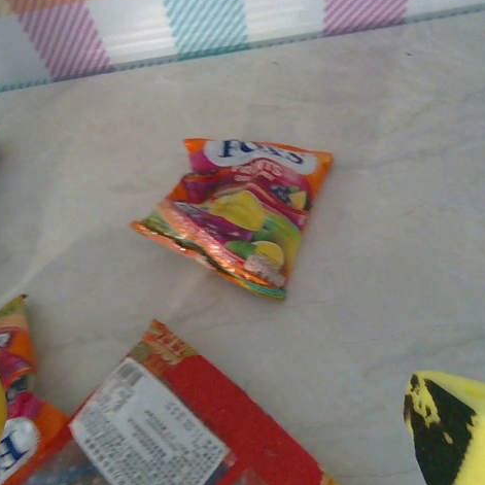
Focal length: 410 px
the small red-yellow packet near column 238, row 215 span across = 11.3 cm
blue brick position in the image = no blue brick in view
large red packet visible = yes
